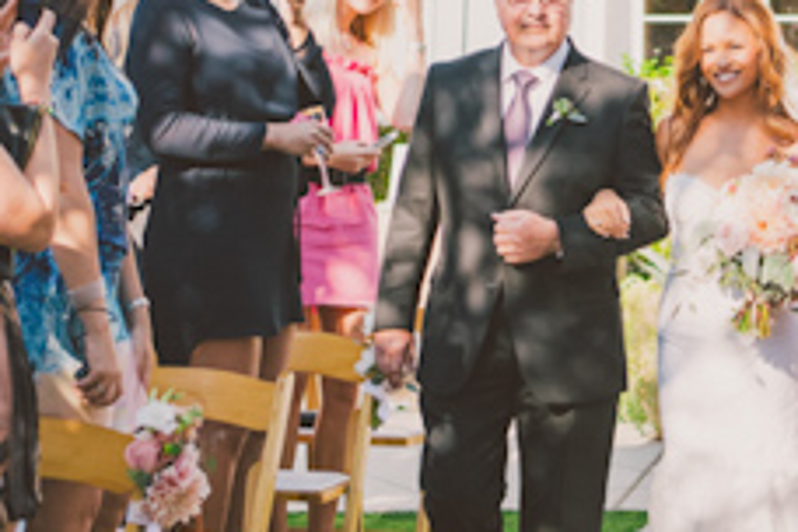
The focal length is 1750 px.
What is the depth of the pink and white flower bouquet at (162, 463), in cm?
377.0
